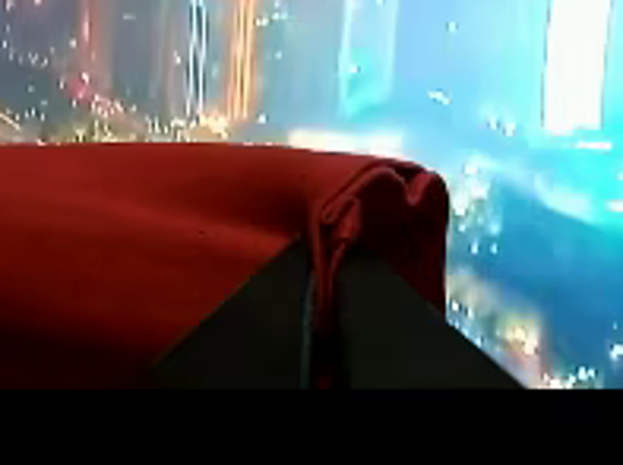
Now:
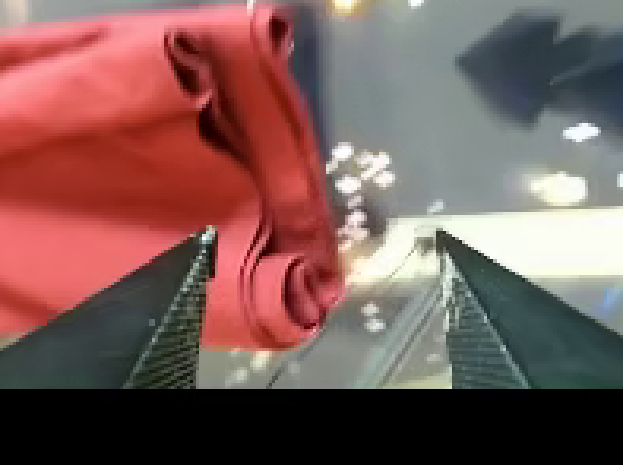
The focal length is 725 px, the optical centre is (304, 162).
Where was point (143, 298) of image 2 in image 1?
on the gripper
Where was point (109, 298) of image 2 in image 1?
on the gripper
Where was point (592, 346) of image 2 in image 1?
on the gripper
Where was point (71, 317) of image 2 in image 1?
on the gripper
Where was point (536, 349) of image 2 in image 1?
on the gripper
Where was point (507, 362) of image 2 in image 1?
on the gripper
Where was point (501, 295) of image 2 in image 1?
on the gripper
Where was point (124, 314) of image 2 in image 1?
on the gripper
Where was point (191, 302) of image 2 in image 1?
on the gripper
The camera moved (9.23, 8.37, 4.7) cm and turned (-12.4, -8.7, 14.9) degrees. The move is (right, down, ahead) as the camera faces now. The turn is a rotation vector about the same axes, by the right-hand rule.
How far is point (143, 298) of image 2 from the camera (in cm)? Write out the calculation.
In image 1: it moves with the camera, so can't triangulate
Depth ≈ 12.7 cm
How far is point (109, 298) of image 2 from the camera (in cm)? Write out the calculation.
In image 1: it moves with the camera, so can't triangulate
Depth ≈ 12.7 cm
